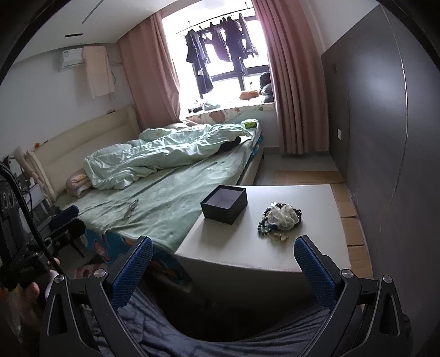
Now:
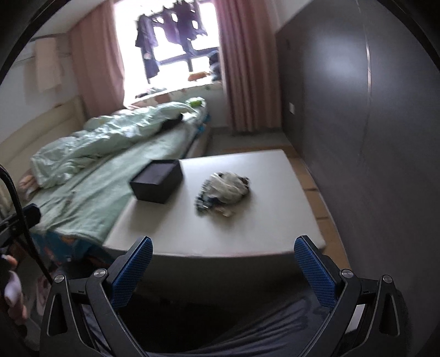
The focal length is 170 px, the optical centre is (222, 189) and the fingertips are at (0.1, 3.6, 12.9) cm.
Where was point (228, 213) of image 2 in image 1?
[283, 238]
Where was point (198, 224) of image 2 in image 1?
[259, 244]
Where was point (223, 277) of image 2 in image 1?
[272, 286]
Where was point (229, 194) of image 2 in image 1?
[285, 223]
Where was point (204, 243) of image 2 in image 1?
[264, 259]
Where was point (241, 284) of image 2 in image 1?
[284, 294]
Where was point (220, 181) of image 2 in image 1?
[279, 211]
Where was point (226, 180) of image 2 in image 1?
[284, 211]
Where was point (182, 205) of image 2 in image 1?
[246, 227]
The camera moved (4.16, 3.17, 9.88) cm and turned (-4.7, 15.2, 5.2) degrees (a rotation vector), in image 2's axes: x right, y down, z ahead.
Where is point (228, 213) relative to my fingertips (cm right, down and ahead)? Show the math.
Match in image 1: (283, 238)
Lens distortion: too large to triangulate
Depth by eye ≈ 33.5 cm
Right of the camera ≈ 1.2 cm
Down from the camera ≈ 4.9 cm
Offset = (right, down, depth) - fingertips = (1.2, 4.9, 33.5) - (0.1, 3.6, 12.9) = (1.1, 1.3, 20.6) cm
Between the fingers? no
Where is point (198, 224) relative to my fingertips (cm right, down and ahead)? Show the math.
Match in image 1: (259, 244)
Lens distortion: too large to triangulate
Depth by eye ≈ 32.8 cm
Right of the camera ≈ -4.7 cm
Down from the camera ≈ 6.9 cm
Offset = (right, down, depth) - fingertips = (-4.7, 6.9, 32.8) - (0.1, 3.6, 12.9) = (-4.8, 3.3, 19.9) cm
Between the fingers? no
